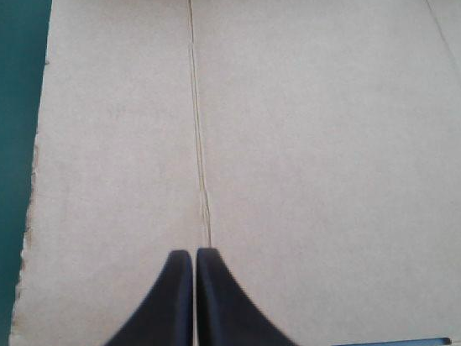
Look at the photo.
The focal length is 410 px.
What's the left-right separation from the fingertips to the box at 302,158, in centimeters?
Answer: Just about 6.7 centimeters to the right.
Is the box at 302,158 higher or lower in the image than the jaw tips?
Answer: The box at 302,158 is higher in the image.
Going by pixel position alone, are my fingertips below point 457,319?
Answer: No.
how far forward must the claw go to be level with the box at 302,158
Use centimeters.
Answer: 13.5 centimeters more.
